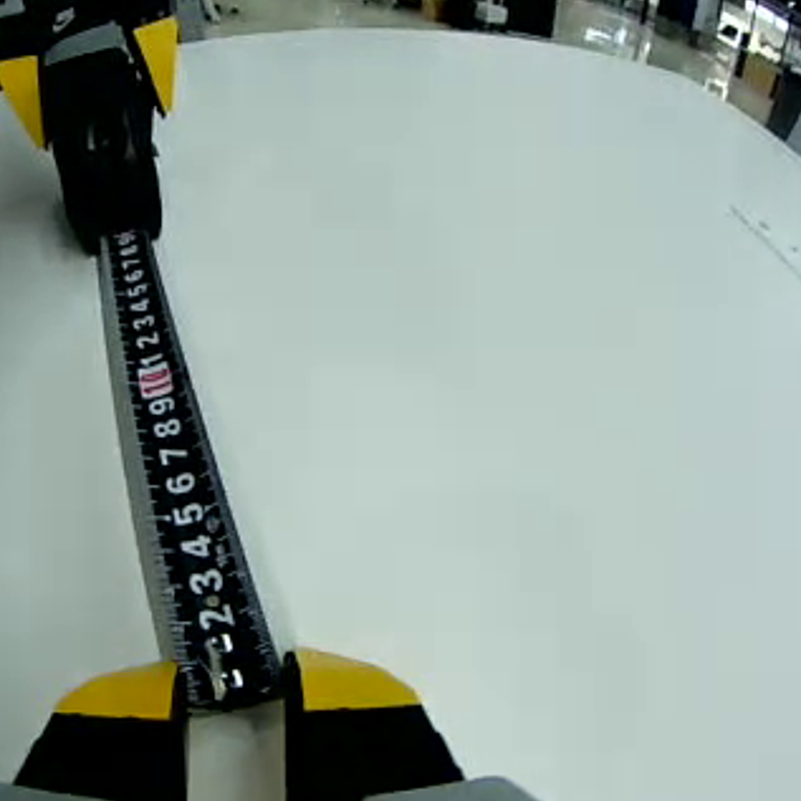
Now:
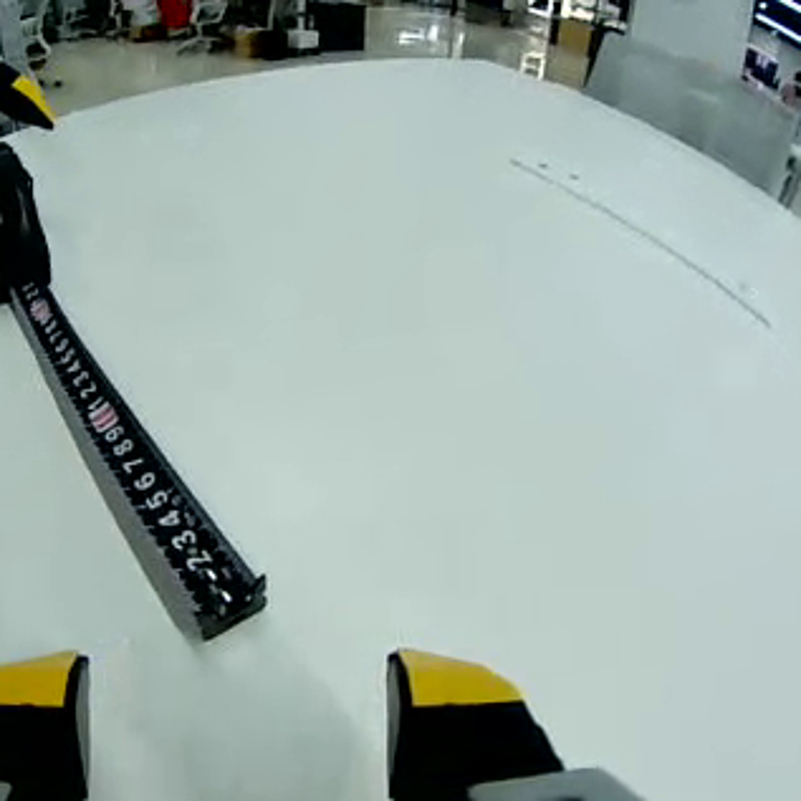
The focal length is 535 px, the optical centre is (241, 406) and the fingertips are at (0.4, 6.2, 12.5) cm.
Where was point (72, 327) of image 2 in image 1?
[161, 283]
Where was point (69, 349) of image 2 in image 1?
[147, 310]
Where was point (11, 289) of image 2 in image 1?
[101, 235]
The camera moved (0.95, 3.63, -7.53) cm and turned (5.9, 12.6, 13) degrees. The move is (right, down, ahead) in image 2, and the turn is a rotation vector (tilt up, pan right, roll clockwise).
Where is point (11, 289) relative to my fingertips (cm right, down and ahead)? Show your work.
Same point in image 1: (101, 235)
Lens distortion: too large to triangulate
Estimated depth ≈ 29.3 cm
Right of the camera ≈ -13.7 cm
Down from the camera ≈ -7.0 cm
Offset = (right, down, depth) - fingertips = (-13.7, -7.0, 29.3) - (0.4, 6.2, 12.5) = (-14.1, -13.2, 16.8) cm
Between the fingers? no
